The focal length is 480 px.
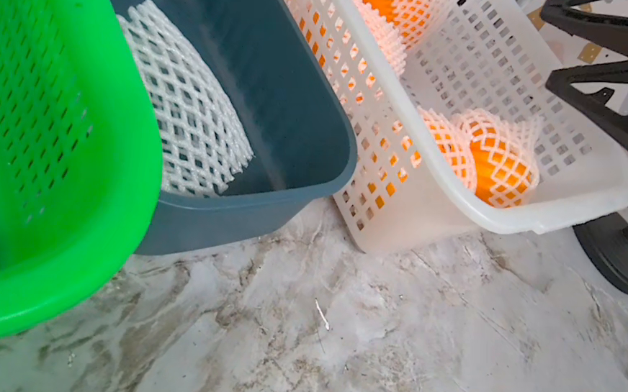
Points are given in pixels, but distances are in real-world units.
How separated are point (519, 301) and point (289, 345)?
0.24m

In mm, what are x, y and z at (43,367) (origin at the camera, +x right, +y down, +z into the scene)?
(-112, 67, 188)

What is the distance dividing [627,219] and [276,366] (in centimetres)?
55.2

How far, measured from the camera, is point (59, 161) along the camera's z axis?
0.18 meters

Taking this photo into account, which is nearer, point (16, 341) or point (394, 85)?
point (16, 341)

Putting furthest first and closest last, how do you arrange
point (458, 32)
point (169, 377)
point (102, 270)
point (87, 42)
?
1. point (458, 32)
2. point (169, 377)
3. point (87, 42)
4. point (102, 270)

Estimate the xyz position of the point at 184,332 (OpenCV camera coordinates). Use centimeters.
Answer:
(-6.5, 6.4, 23.1)

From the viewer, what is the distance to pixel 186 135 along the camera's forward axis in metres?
0.23

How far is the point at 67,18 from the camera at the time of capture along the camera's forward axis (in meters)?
0.17

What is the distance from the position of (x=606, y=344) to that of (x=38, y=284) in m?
0.49

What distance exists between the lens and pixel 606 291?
0.51 meters

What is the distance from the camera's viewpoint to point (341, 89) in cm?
30.3

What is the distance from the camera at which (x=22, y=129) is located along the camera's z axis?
0.20 m

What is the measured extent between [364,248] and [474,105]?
0.702 feet

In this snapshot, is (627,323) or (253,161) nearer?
(253,161)

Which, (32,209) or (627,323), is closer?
(32,209)

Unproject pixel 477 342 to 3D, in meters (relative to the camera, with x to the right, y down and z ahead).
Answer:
(0.117, 0.101, 0.353)

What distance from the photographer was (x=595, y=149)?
41.2 centimetres

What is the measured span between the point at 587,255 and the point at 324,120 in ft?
1.25

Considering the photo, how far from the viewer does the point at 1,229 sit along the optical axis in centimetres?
20.4

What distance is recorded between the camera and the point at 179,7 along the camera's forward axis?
36.2 centimetres

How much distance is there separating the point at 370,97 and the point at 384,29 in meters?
0.11

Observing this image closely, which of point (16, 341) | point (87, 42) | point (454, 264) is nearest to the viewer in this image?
point (87, 42)
